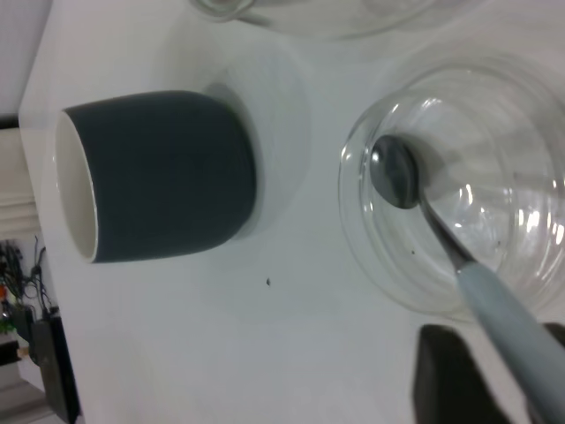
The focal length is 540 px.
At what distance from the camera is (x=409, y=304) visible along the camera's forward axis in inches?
8.52

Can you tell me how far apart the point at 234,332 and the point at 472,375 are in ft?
0.872

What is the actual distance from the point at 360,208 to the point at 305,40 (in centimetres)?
7.9

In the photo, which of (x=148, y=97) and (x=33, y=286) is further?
(x=33, y=286)

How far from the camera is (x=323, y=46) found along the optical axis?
0.231 m

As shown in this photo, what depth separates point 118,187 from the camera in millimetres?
250

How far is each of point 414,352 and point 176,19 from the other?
0.814 feet

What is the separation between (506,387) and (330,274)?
0.093 metres

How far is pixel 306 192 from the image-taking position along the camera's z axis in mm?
260

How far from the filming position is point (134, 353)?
1.820 ft

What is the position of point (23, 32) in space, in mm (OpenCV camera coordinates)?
(-298, -216, 634)

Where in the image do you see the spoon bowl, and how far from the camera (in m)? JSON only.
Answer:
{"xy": [395, 172], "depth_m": 0.197}

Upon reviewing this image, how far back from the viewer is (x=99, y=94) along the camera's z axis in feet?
1.631

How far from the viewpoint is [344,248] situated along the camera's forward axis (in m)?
0.244

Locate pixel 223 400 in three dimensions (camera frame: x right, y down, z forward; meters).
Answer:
(-0.039, 0.131, 0.385)

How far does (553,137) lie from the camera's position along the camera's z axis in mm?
157

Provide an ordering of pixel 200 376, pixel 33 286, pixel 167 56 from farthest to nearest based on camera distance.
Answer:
pixel 33 286
pixel 200 376
pixel 167 56

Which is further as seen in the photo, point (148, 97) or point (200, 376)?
point (200, 376)
